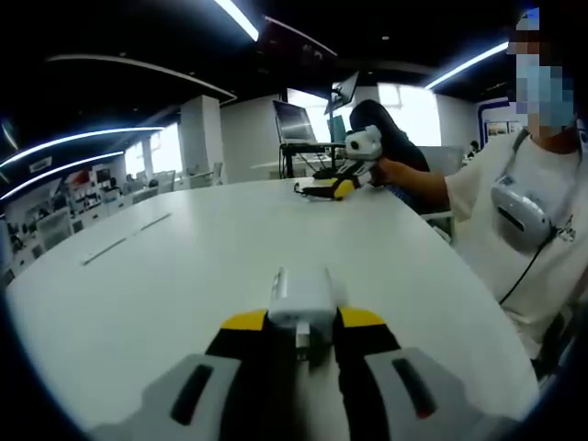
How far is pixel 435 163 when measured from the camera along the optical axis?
96.1cm

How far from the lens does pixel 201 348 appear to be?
0.096 meters

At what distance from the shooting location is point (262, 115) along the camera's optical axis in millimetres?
4456

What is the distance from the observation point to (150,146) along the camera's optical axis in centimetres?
485.9

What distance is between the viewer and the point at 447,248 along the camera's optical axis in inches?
6.91

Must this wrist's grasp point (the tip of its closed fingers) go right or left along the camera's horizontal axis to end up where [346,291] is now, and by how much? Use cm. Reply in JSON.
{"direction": "right", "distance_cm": 4.2}

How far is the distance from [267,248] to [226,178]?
17.243 feet

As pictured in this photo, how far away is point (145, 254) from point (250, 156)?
4.986 m

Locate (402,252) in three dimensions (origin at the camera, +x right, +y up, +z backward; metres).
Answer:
(0.114, -0.035, -0.187)

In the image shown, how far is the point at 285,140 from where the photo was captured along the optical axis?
2.712 feet

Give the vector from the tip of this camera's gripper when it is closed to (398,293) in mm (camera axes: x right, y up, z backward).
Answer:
(83, -8, -8)

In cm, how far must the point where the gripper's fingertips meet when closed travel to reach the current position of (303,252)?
9.3

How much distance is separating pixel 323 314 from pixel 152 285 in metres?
0.190

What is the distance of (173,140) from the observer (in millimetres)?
4684

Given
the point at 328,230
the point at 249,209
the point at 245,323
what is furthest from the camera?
the point at 249,209

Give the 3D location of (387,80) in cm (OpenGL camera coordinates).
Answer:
(223.4, 349.6, -353.1)

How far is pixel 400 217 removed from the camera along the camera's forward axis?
28.3cm

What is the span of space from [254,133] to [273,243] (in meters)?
5.061

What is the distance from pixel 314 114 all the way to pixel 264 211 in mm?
4698

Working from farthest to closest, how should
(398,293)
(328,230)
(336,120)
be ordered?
(336,120)
(328,230)
(398,293)

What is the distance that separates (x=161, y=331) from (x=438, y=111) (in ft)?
19.560

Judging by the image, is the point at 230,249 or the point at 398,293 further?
the point at 230,249

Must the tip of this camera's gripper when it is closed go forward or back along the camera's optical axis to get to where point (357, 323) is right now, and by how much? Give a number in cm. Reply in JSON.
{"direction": "back", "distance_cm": 3.7}

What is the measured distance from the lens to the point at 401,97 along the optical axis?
368.8 cm

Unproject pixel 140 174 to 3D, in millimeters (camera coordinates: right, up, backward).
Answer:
(-5231, 1518, -4691)

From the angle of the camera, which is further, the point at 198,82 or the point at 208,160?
the point at 208,160

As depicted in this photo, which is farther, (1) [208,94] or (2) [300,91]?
(1) [208,94]
